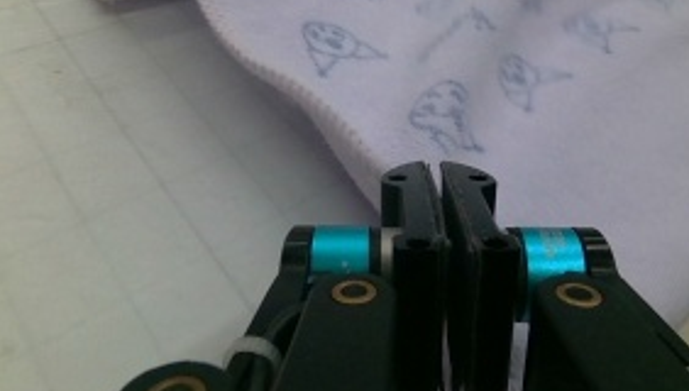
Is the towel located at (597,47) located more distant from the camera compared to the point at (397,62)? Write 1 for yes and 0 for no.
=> 1
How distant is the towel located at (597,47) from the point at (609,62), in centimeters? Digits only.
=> 0.9
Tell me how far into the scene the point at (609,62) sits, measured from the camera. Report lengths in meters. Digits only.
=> 0.188
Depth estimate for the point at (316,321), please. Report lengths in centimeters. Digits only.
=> 6.5
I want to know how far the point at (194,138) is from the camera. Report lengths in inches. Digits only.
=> 6.0
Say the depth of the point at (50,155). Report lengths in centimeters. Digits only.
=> 14.4
